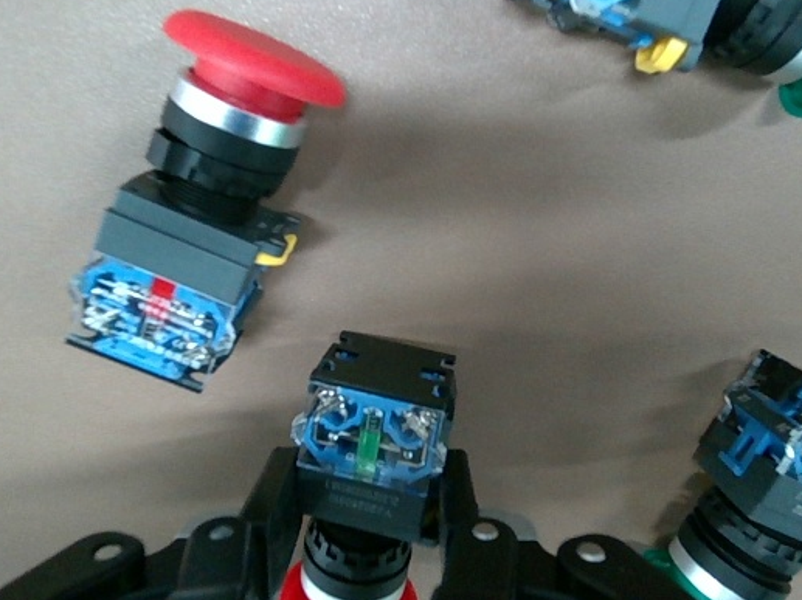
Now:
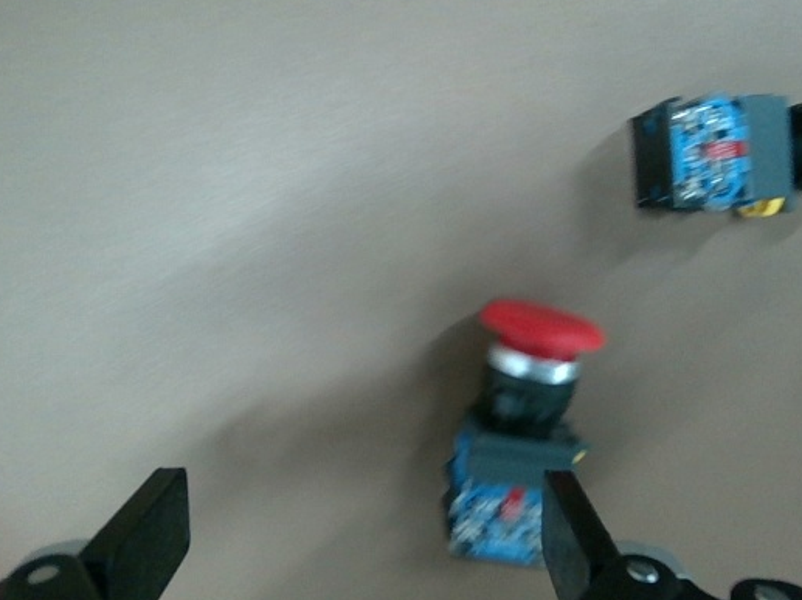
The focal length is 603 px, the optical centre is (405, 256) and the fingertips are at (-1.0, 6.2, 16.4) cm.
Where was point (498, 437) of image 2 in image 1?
[150, 204]
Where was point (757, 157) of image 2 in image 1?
out of view
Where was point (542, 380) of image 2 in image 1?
[235, 133]
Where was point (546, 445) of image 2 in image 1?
[223, 230]
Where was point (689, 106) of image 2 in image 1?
out of view
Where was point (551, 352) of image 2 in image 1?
[258, 98]
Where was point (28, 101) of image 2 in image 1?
out of view
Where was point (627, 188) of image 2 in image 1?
out of view
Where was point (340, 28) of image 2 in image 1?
out of view
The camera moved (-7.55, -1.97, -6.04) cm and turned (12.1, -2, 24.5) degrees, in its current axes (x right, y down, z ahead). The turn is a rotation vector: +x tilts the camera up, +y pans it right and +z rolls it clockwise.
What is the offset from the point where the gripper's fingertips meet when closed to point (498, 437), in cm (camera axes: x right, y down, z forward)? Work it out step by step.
In image 1: (150, 204)
Lens distortion: small
With the camera's turn undone = (150, 204) rotated by (-12.1, 2, -24.5) degrees = (197, 435)
Shift in x = 197 - 498 = -301 px
Pixels from centre = 197 - 405 = -208 px
Depth = (focal length × move right - pixels from centre × move ahead) / shift = (603 × (-7.55) - (-208) × (-6.04)) / (-301) = (-4552.65 - 1256.32) / (-301) = -5808.97 / (-301) = 19.3 cm
Right of the camera = (x - centre x) × depth / focal length = (498 - 405) × 19.3 / 603 = 3.0 cm
Down from the camera = (y - centre y) × depth / focal length = (437 - 256) × 19.3 / 603 = 5.8 cm
From the fingertips = (right, down, depth) - fingertips = (3.0, 5.8, 19.3) - (-1.0, 6.2, 16.4) = (4.0, -0.4, 2.9) cm
If I closed now, would that point be between the fingertips? no
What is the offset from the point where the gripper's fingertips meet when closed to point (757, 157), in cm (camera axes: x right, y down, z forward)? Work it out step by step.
In image 1: out of view, so can't triangulate
Depth by eye ≈ 18.4 cm
Right of the camera ≈ 10.9 cm
Down from the camera ≈ -3.1 cm
From the fingertips = (right, down, depth) - fingertips = (10.9, -3.1, 18.4) - (-1.0, 6.2, 16.4) = (11.9, -9.3, 2.0) cm
If I closed now, would that point be between the fingertips? no
